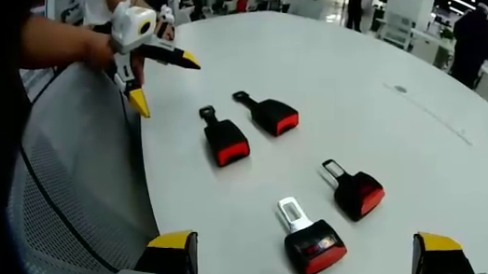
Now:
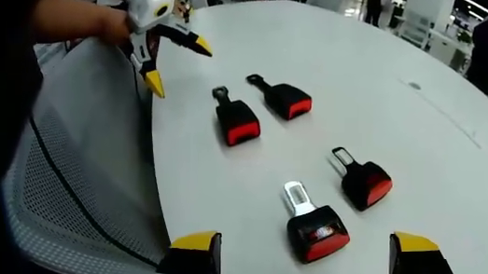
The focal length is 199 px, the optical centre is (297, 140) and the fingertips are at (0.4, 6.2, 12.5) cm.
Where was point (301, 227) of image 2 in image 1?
[298, 242]
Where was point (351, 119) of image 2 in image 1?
[338, 130]
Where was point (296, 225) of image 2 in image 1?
[293, 241]
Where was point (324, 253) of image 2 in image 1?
[322, 266]
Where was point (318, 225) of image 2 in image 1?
[315, 239]
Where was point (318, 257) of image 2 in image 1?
[317, 271]
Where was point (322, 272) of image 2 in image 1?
out of view
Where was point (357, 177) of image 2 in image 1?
[349, 188]
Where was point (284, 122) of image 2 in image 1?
[272, 139]
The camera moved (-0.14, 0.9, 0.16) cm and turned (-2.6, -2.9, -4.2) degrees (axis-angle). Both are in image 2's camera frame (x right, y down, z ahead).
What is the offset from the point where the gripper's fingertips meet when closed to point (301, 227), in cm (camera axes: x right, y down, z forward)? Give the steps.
Match in image 1: (298, 242)
Lens distortion: too large to triangulate
Depth ≈ 17.5 cm
Right of the camera ≈ 0.4 cm
Down from the camera ≈ 8.2 cm
From the fingertips = (right, down, depth) − fingertips = (0.4, 8.2, 17.5) − (0.4, 6.2, 12.5) = (0.0, 2.0, 5.0) cm
Between the fingers? no
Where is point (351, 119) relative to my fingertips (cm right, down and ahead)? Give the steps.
Match in image 1: (338, 130)
Lens distortion: small
With the camera's turn undone = (338, 130) rotated by (2.6, 2.9, 4.2) degrees = (350, 124)
Shift in y = 124 − 119 = 5 px, too small to triangulate
Depth ≈ 33.5 cm
Right of the camera ≈ 9.3 cm
Down from the camera ≈ -3.6 cm
From the fingertips = (right, down, depth) − fingertips = (9.3, -3.6, 33.5) − (0.4, 6.2, 12.5) = (8.9, -9.8, 21.0) cm
Between the fingers? no
